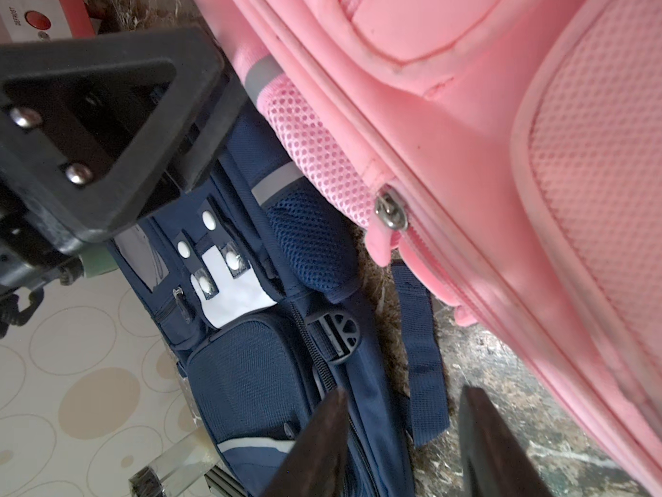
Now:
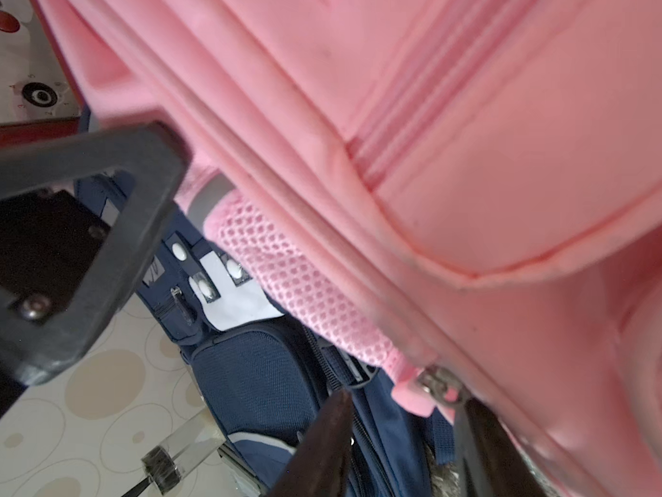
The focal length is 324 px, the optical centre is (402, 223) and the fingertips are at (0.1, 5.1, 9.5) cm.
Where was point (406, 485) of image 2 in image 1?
[386, 470]
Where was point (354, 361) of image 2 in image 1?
[335, 333]
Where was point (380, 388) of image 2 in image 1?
[360, 362]
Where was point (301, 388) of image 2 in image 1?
[290, 377]
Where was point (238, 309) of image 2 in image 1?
[235, 302]
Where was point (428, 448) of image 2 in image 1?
[409, 437]
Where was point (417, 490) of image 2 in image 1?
[397, 478]
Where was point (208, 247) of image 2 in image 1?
[210, 242]
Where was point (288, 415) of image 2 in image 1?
[276, 411]
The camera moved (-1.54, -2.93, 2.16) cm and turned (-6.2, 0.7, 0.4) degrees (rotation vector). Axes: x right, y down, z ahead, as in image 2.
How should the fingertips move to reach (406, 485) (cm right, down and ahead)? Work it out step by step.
In image 1: (386, 470)
Lens distortion: small
Corrected for the turn = (386, 470) rotated by (6.2, -0.7, -0.4) degrees = (385, 419)
Shift in y = 419 - 485 = -66 px
Pixels from centre = 419 - 223 = 196 px
Depth = (focal length × move down - pixels from centre × move ahead) / shift = (324 × (-2.93) - 196 × 2.16) / (-66) = (-949.32 - 423.36) / (-66) = -1372.68 / (-66) = 20.8 cm
Right of the camera ≈ 0.3 cm
Down from the camera ≈ 15.7 cm
From the fingertips = (right, down, depth) - fingertips = (0.3, 15.7, 20.8) - (0.1, 5.1, 9.5) = (0.2, 10.6, 11.3) cm
Would the fingertips close on that exact spot? no
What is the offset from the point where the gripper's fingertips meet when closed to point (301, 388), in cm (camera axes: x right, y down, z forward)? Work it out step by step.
In image 1: (290, 377)
Lens distortion: small
Corrected for the turn = (290, 377) rotated by (6.2, -0.7, -0.4) degrees = (291, 337)
Shift in y = 337 - 388 = -51 px
Pixels from centre = 337 - 223 = 114 px
Depth = (focal length × move down - pixels from centre × move ahead) / shift = (324 × (-2.93) - 114 × 2.16) / (-51) = (-949.32 - 246.24) / (-51) = -1195.56 / (-51) = 23.4 cm
Right of the camera ≈ -7.3 cm
Down from the camera ≈ 11.2 cm
From the fingertips = (right, down, depth) - fingertips = (-7.3, 11.2, 23.4) - (0.1, 5.1, 9.5) = (-7.4, 6.1, 13.9) cm
Would the fingertips close on that exact spot? no
